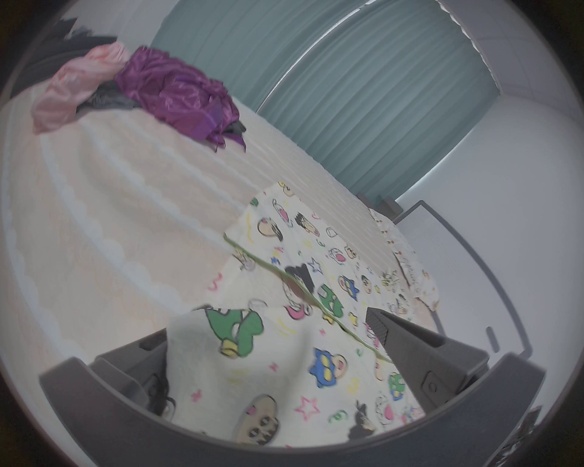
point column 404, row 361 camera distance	5 centimeters
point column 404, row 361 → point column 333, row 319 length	14 centimeters
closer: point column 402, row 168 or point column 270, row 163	Point column 270, row 163
